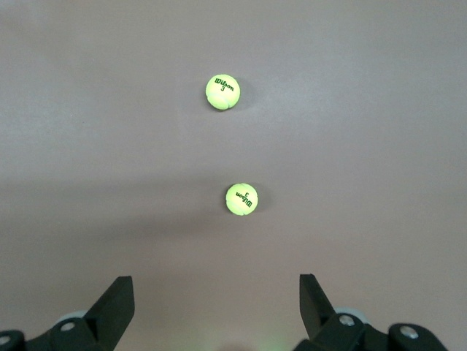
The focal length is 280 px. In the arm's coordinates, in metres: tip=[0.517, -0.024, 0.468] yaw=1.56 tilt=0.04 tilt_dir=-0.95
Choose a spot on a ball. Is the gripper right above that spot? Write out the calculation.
Ball: at (222, 88)
Spot straight below the gripper: (235, 173)
Offset right in the image ~ -0.021 m
Offset up in the image ~ 0.175 m
Image right, in the arm's axes = (cos(yaw), sin(yaw)) = (cos(1.56), sin(1.56)) = (0.011, 1.000)
Image up, in the arm's axes = (-sin(yaw), cos(yaw)) = (-1.000, 0.011)
Move = offset right * image right + offset up * image up = -0.021 * (0.011, 1.000) + 0.175 * (-1.000, 0.011) = (-0.175, -0.019) m
New position = tip + move = (0.517, -0.024) + (-0.175, -0.019) = (0.342, -0.043) m
Distance to move = sqrt((-0.175)**2 + (-0.019)**2) = 0.176 m
Lined up (within 0.02 m)? 0.176 >= 0.02, so no
